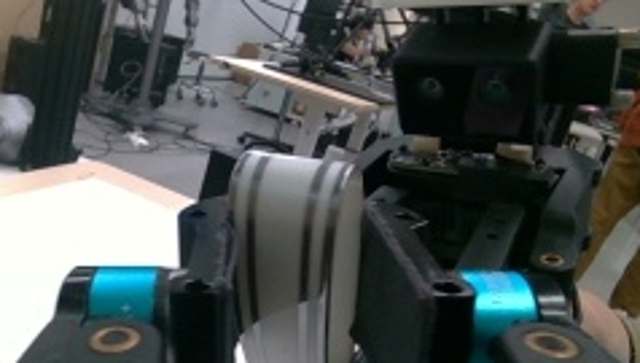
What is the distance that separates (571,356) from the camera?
6.8cm

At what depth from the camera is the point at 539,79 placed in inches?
6.65

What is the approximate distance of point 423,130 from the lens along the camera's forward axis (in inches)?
7.64

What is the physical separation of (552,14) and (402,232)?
0.110m

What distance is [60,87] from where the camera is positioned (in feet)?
4.622

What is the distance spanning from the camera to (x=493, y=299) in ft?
0.260

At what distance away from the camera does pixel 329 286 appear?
0.094 m

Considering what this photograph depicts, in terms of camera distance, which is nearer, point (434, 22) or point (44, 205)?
point (434, 22)

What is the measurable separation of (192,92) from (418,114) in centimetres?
481.9

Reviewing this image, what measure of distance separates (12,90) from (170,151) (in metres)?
0.953

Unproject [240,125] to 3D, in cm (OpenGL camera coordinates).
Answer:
(-65.7, 45.6, -475.0)

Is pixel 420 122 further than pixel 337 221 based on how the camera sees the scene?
Yes

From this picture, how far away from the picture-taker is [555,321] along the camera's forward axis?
78 mm

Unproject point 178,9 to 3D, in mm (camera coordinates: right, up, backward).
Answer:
(-1033, 1248, -4221)

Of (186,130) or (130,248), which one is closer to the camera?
(130,248)

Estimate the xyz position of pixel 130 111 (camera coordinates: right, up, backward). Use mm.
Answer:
(-1270, 468, -3805)

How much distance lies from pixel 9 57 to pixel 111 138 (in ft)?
2.326

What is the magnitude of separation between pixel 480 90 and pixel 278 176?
0.323ft

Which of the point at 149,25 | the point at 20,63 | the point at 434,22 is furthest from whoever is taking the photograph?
the point at 149,25

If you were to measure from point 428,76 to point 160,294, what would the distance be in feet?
0.399

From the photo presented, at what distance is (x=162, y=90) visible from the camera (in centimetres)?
422.7

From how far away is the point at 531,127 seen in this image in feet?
0.580

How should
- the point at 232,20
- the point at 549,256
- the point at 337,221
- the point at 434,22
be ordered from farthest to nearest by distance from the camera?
1. the point at 232,20
2. the point at 434,22
3. the point at 549,256
4. the point at 337,221
